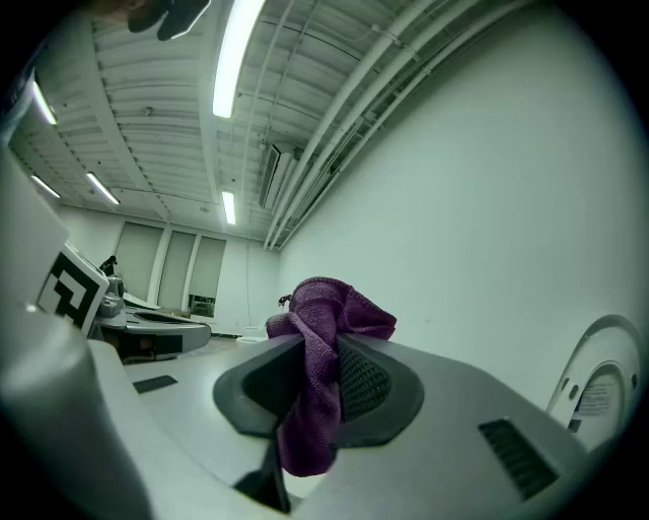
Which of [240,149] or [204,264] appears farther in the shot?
[204,264]

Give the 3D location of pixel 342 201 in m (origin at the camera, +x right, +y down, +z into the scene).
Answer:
(0.206, -0.584, 1.588)

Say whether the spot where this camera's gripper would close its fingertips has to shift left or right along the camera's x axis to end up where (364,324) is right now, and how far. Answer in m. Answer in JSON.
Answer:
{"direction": "right", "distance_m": 0.038}

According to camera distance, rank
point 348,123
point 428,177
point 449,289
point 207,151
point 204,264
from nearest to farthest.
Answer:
point 449,289
point 428,177
point 348,123
point 207,151
point 204,264

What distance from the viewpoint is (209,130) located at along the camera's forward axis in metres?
1.183

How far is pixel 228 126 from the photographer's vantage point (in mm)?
1282

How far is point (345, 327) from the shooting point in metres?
0.103

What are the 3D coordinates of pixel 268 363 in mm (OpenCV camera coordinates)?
(-26, 50, 62)

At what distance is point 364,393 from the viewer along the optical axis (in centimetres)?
6.5

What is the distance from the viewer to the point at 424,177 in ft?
2.457

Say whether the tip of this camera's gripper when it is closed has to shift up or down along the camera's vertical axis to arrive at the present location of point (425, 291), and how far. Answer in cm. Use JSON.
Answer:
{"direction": "down", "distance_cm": 12.6}

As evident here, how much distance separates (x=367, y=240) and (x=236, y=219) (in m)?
3.153

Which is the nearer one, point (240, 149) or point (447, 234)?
point (447, 234)

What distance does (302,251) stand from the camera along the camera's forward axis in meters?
2.490

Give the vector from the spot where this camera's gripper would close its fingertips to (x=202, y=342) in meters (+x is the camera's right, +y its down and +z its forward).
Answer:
(-0.143, 0.054, 0.040)

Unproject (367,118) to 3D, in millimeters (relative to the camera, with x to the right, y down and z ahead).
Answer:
(387, -1196, 1044)

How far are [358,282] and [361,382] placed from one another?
112.4 cm

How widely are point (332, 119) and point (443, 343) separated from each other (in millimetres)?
1674

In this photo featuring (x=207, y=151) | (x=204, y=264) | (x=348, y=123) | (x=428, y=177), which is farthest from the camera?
(x=204, y=264)

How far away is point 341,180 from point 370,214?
79.3 centimetres

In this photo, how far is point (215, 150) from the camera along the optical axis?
152.4cm

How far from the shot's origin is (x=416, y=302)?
27.91 inches

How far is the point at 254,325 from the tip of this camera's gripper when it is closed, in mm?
4082

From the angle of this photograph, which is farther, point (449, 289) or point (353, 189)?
point (353, 189)

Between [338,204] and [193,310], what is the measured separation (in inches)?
158.32

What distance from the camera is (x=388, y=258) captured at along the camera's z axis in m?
0.931

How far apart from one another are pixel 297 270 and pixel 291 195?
3.969ft
